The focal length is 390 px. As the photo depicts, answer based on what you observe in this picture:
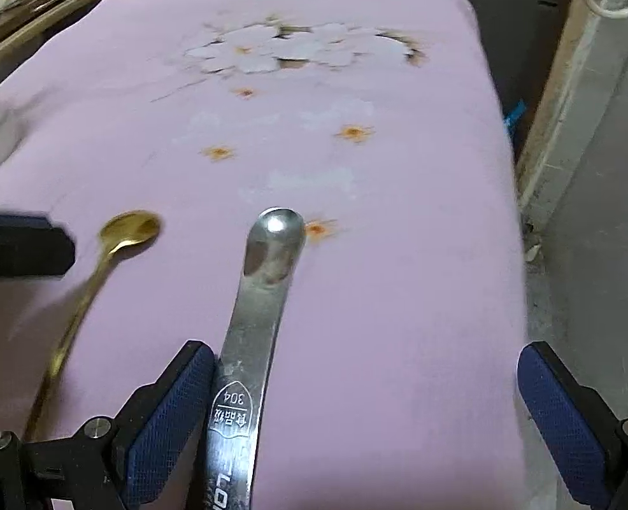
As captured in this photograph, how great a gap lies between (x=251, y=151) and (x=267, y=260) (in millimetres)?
66

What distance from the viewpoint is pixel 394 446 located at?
0.328 ft

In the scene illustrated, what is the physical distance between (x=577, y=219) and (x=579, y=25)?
1.572 feet

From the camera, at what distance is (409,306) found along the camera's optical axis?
128mm

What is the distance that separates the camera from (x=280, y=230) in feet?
0.487

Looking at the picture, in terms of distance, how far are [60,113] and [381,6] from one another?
30.3 cm

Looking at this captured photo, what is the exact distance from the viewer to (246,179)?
0.555 ft

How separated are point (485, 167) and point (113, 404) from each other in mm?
188

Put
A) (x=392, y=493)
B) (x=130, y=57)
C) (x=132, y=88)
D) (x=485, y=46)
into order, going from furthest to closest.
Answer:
1. (x=485, y=46)
2. (x=130, y=57)
3. (x=132, y=88)
4. (x=392, y=493)

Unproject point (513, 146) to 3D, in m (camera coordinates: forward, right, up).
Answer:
(1.034, 0.594, 0.327)

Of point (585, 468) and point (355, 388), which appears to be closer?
point (585, 468)

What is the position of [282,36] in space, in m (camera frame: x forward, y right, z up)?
(0.285, -0.030, 0.177)

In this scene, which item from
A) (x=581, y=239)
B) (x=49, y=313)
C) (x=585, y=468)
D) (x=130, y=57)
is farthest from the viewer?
(x=581, y=239)

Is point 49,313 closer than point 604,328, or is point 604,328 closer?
point 49,313

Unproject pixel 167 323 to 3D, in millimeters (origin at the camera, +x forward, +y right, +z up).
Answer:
(127, -50, -23)

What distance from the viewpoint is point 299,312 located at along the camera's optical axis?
12.8cm

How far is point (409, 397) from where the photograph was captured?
10.9 cm

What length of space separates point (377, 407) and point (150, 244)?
0.106m

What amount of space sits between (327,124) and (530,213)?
1035 mm

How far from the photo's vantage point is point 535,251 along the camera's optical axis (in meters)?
1.006

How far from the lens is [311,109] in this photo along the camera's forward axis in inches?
7.92

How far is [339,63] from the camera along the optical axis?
24.6cm

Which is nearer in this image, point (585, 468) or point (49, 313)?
point (585, 468)
